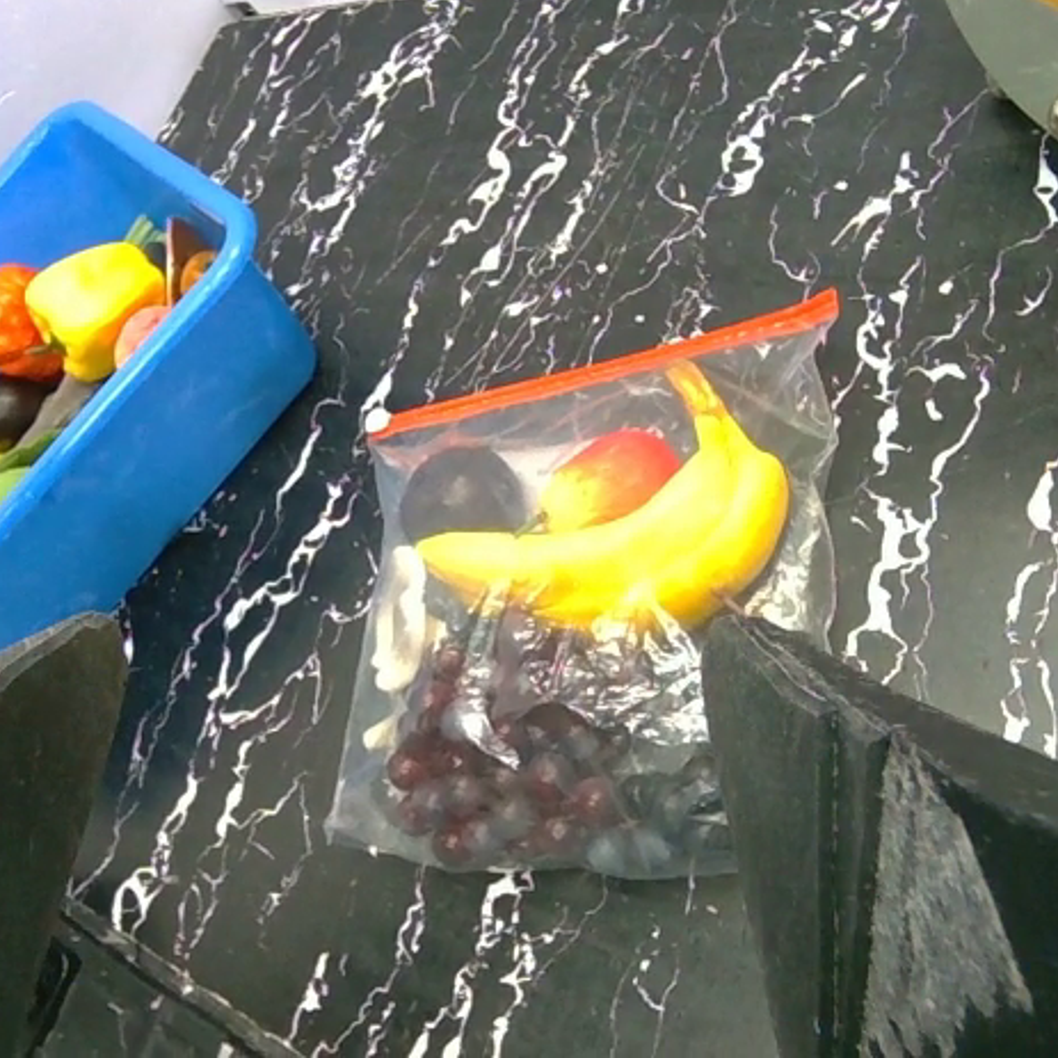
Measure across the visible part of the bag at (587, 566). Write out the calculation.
Physical span ≈ 24.2 cm
Edge pixels: (575, 865), (596, 367)
Span in the image = √((596 - 575)² + (865 - 367)²) = 498 px
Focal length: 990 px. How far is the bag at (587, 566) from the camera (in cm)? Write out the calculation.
Distance from the camera = focal length × physical span / span in the image = 990 × 24.2 / 498 = 48.1 cm
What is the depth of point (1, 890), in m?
0.10
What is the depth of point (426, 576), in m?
0.46
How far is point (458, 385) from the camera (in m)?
0.59
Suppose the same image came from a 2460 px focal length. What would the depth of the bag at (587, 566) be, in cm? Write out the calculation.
Distance from the camera = focal length × physical span / span in the image = 2460 × 24.2 / 498 = 119.5 cm
